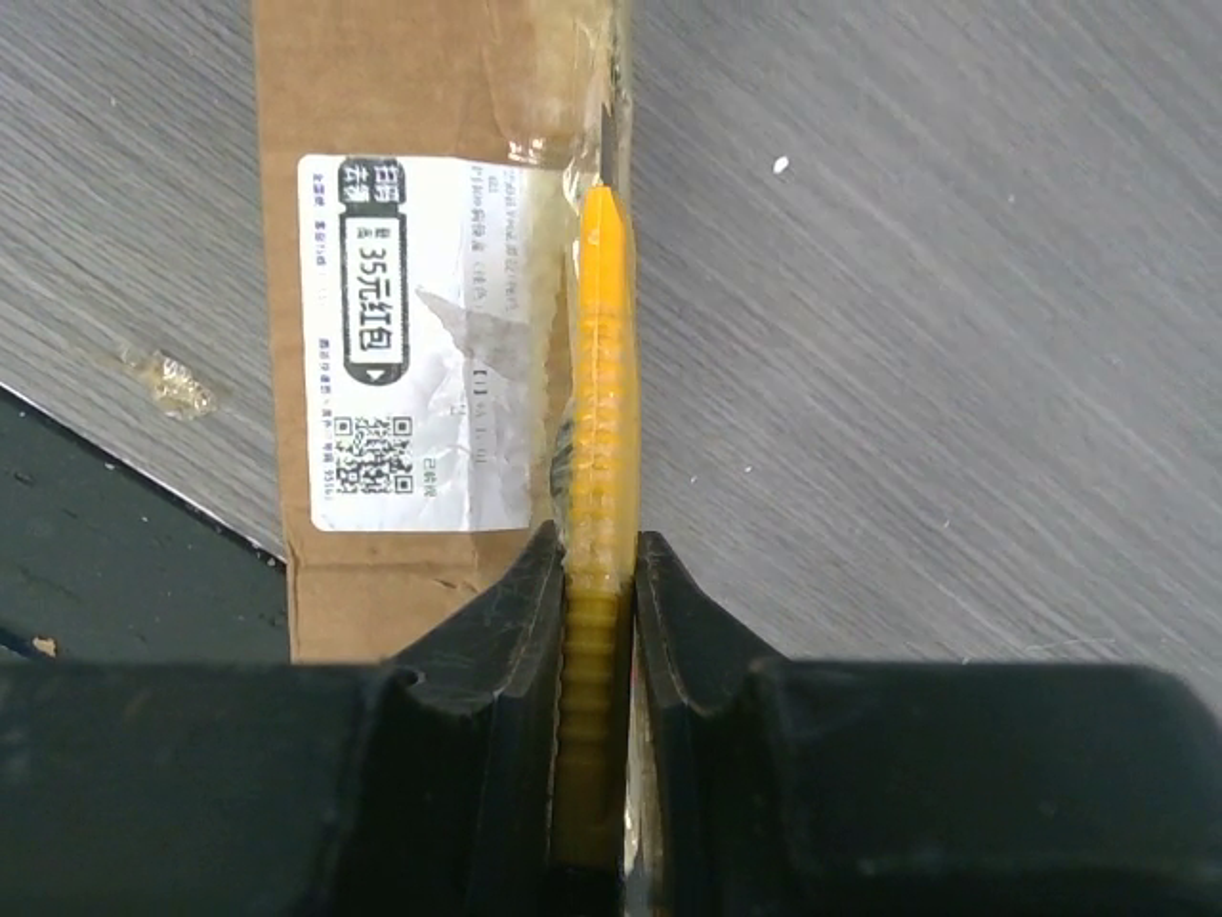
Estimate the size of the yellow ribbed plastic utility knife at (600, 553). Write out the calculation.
True size ~ 10.1 cm
Opposite edges: (586, 865), (617, 196)
Size in the image = sqrt((617 - 586)**2 + (865 - 196)**2) = 670 px
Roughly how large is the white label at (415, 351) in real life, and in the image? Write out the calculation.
True size ~ 7.3 cm
Opposite edges: (415, 159), (415, 530)
Size in the image = 530 - 159 = 371 px
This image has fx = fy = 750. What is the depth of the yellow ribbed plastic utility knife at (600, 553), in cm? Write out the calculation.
Depth = focal length * true size / size in the image = 750 * 10.1 / 670 = 11.3 cm
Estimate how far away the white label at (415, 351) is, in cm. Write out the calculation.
Depth = focal length * true size / size in the image = 750 * 7.3 / 371 = 14.8 cm
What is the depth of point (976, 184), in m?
0.245
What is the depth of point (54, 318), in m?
0.206
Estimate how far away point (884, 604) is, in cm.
26.0
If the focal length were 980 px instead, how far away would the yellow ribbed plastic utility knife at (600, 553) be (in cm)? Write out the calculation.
Depth = focal length * true size / size in the image = 980 * 10.1 / 670 = 14.8 cm
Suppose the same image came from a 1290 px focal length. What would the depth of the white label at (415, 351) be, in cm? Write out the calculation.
Depth = focal length * true size / size in the image = 1290 * 7.3 / 371 = 25.4 cm
